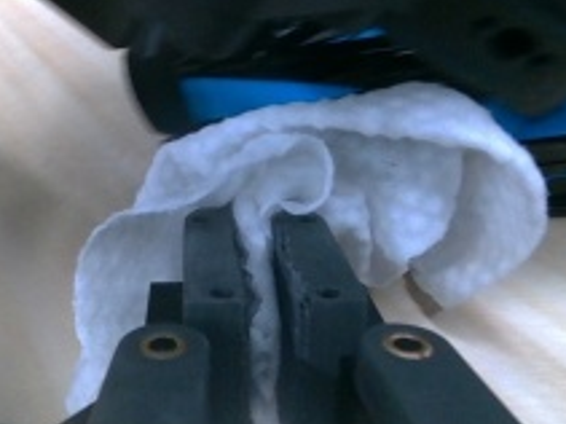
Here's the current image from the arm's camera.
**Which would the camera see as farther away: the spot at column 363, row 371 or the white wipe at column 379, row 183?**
the white wipe at column 379, row 183

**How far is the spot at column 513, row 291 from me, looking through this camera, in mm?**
approximately 111 mm

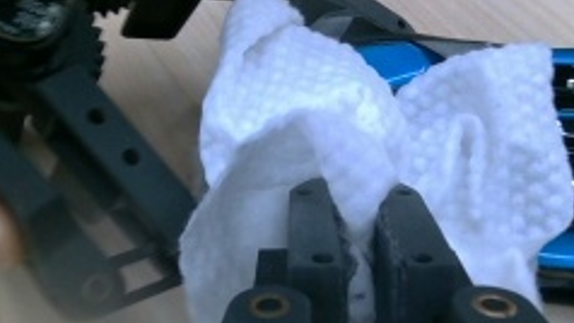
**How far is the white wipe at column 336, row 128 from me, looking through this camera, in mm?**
approximately 89 mm

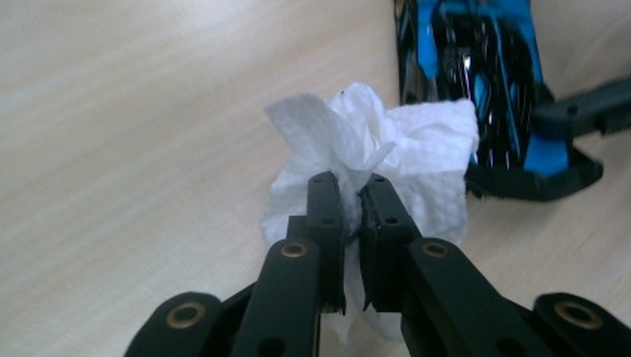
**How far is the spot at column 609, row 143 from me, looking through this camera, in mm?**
approximately 168 mm

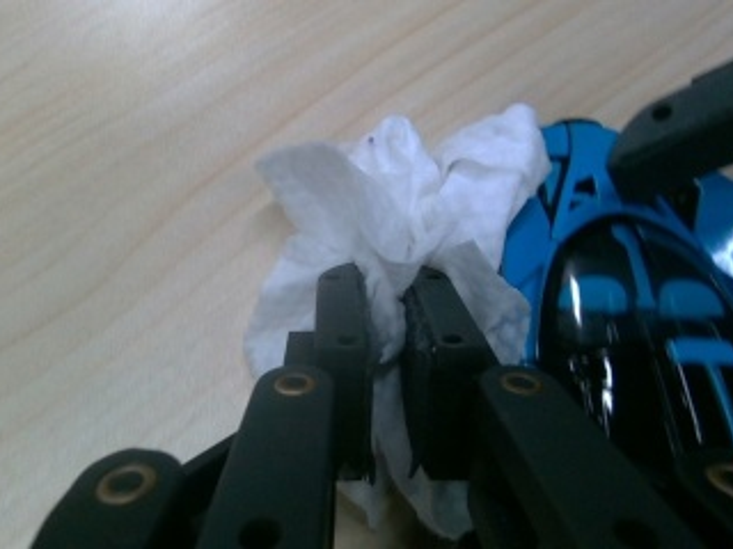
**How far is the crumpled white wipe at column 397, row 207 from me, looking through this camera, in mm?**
approximately 97 mm

